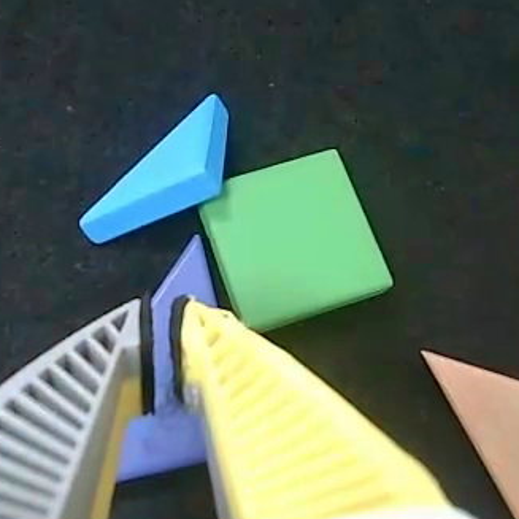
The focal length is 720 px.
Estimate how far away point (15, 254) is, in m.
0.169
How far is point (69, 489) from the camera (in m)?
0.085
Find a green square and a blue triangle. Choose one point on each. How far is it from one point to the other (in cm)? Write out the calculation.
Green square: at (294, 245), depth ≈ 16.2 cm
Blue triangle: at (178, 173), depth ≈ 16.2 cm
Difference in the image plane ≈ 3.1 cm
Depth difference = 16.2 - 16.2 = 0.0 cm
Total distance = √(difference in the image plane² + depth difference²) = √(3.1² + 0.0²) = 3.1 cm
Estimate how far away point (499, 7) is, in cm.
19.8
